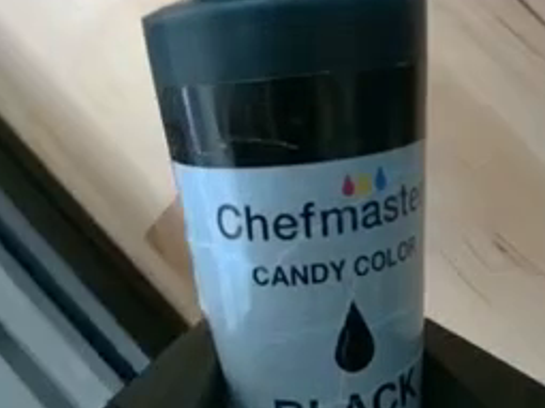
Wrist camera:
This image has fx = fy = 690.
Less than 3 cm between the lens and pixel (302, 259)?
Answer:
no
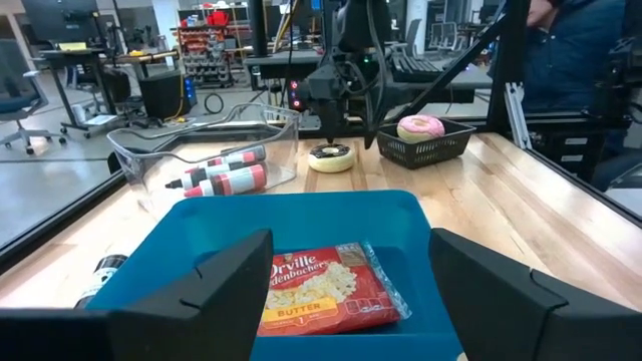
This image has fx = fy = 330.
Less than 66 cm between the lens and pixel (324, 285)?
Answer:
yes
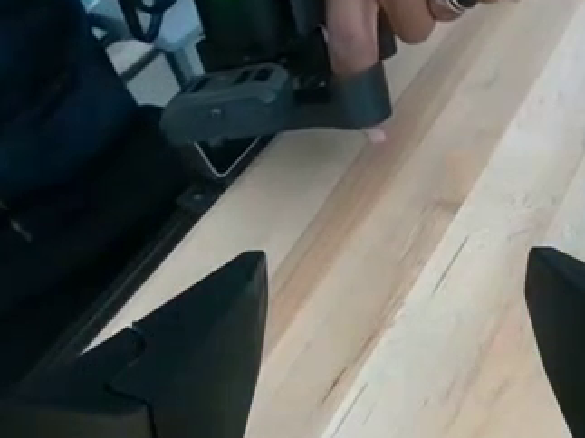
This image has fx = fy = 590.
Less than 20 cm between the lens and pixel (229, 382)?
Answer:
yes
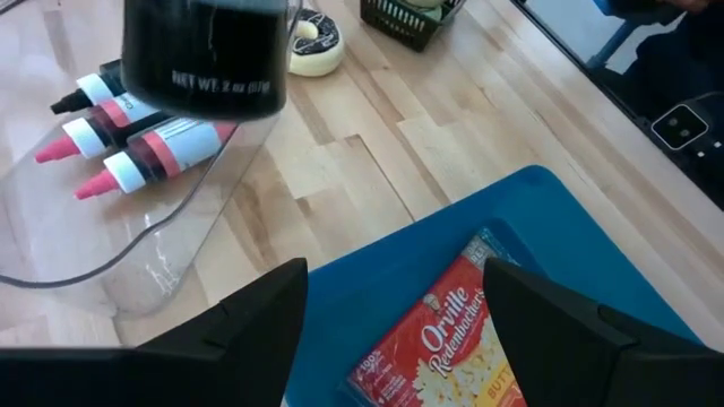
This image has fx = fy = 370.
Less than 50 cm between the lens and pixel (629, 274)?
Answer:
yes
